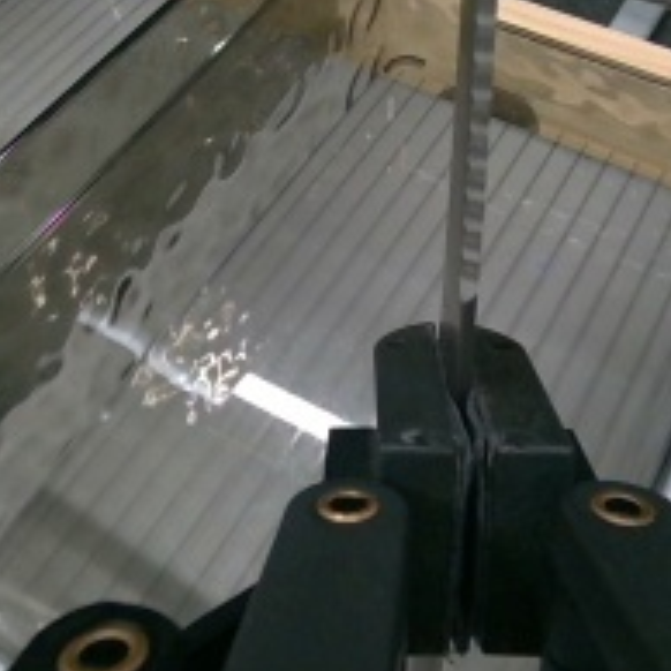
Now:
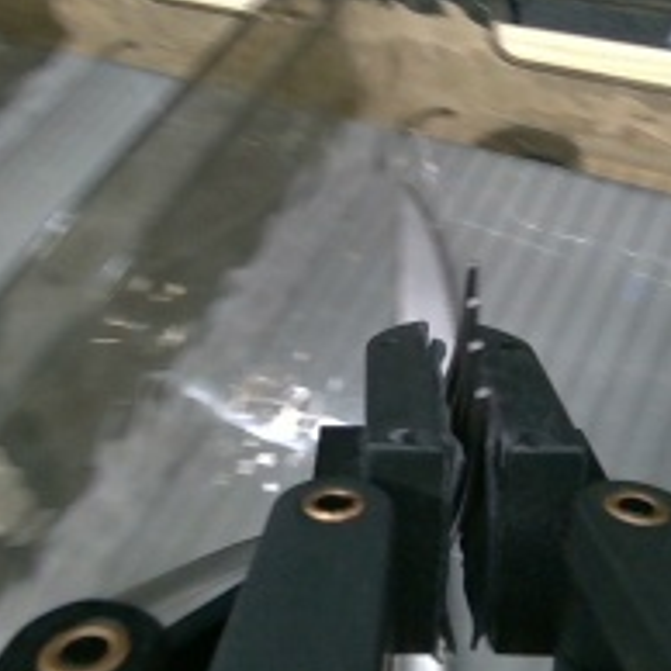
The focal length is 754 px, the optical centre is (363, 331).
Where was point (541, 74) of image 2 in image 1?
[516, 38]
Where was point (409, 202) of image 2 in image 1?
[372, 142]
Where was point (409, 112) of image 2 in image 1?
[383, 56]
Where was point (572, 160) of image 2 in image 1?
[526, 122]
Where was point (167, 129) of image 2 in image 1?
[159, 36]
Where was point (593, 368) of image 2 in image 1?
[530, 316]
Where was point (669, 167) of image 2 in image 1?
[616, 142]
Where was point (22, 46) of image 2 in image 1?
out of view
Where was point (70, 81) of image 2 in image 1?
out of view
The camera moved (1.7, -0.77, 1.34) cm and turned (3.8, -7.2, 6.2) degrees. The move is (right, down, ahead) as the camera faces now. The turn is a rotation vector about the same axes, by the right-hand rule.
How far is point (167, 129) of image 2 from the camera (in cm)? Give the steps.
Same point in image 1: (159, 36)
Lens distortion: small
Corrected for the turn = (159, 36) rotated by (-3.8, 7.2, -6.2) degrees = (235, 117)
Parallax in x = 235 − 167 = 68 px
Pixels from centre = 235 − 363 = -128 px
Depth = (focal length × move right − pixels from centre × move ahead) / parallax = (754 × 1.7 − (-128) × 1.34) / 68 = (1281.8 − (-171.52)) / 68 = 1453.32 / 68 = 21.4 cm
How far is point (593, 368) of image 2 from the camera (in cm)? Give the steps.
Same point in image 1: (530, 316)
Lens distortion: small
Corrected for the turn = (530, 316) rotated by (-3.8, 7.2, -6.2) degrees = (633, 342)
Parallax in x = 633 − 593 = 40 px
Pixels from centre = 633 − 363 = 270 px
Depth = (focal length × move right − pixels from centre × move ahead) / parallax = (754 × 1.7 − 270 × 1.34) / 40 = (1281.8 − 361.8) / 40 = 920 / 40 = 23.0 cm
